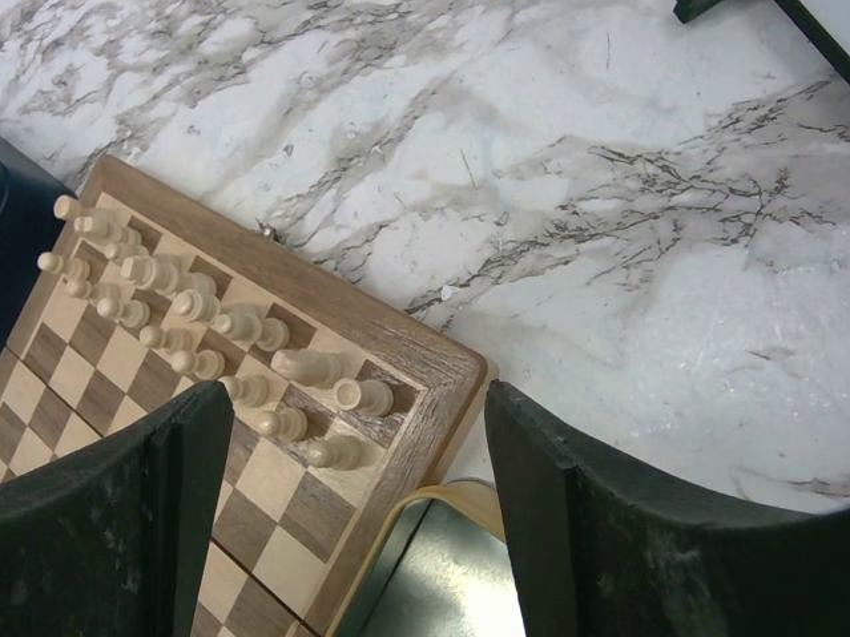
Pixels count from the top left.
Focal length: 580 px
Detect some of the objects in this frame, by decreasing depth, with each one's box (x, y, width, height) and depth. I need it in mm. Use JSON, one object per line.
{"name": "light wooden chess piece", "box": [37, 251, 53, 28], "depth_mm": 348}
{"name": "light wooden chess piece", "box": [64, 279, 56, 24], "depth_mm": 345}
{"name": "light wooden chess piece", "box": [53, 195, 57, 27], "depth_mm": 328}
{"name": "light wooden chess piece", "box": [96, 298, 54, 30], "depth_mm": 323}
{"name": "light wooden chess piece", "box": [104, 242, 45, 24], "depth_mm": 317}
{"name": "light wooden chess piece", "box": [73, 217, 68, 28], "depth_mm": 317}
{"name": "light wooden chess piece", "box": [169, 350, 56, 30], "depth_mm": 295}
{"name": "light wooden chess piece", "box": [138, 324, 54, 28], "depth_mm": 292}
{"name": "light wooden chess piece", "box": [212, 313, 77, 38], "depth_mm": 280}
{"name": "light wooden chess piece", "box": [221, 375, 48, 32], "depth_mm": 278}
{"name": "light wooden chess piece", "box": [258, 407, 49, 35], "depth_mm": 260}
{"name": "light wooden chess piece", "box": [172, 289, 49, 34], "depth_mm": 257}
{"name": "light wooden chess piece", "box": [306, 436, 56, 35], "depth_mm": 248}
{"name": "light wooden chess piece", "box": [271, 350, 72, 38], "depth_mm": 247}
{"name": "light wooden chess piece", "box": [333, 379, 61, 37], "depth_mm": 238}

